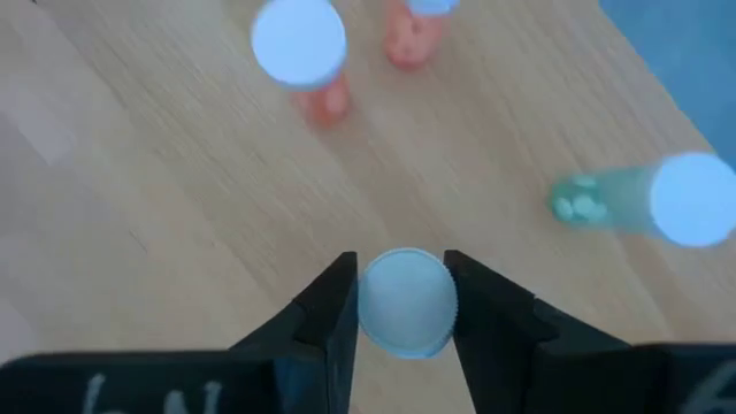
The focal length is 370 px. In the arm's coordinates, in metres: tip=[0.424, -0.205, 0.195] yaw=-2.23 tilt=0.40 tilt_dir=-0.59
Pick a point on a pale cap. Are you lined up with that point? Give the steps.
Pale cap: pixel (405, 301)
Going straight down, the gripper lands at: (400, 269)
Gap right in the image ≈ 0.000 m
Gap up in the image ≈ -0.005 m
Image right, in the arm's axes = (cos(yaw), sin(yaw)) = (cos(-2.23), sin(-2.23)) = (-0.612, -0.790)
Image up, in the arm's axes = (-sin(yaw), cos(yaw)) = (0.790, -0.612)
Move = gap right × image right + gap up × image up = 0.000 × (-0.612, -0.790) + (-0.005) × (0.790, -0.612) = (-0.004, 0.003) m
New position = tip + move = (0.424, -0.205) + (-0.004, 0.003) = (0.420, -0.202) m
Length of the move = √((-0.004)² + 0.003²) = 0.005 m
Lined up (within 0.02 m)? 0.005 < 0.02, so yes
